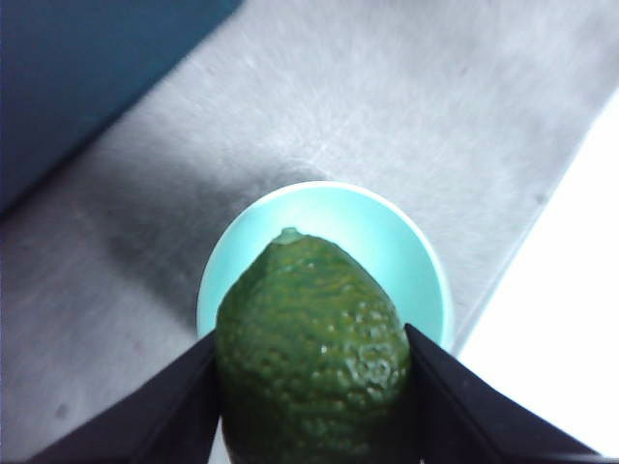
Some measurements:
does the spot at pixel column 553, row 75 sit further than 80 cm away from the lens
nope
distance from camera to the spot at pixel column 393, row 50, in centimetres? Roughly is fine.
roughly 31 cm
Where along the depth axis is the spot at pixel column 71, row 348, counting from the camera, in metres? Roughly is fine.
roughly 0.22 m
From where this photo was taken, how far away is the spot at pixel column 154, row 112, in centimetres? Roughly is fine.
roughly 25 cm
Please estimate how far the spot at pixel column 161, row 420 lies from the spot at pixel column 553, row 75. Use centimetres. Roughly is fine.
roughly 37 cm
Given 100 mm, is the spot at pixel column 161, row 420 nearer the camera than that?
yep
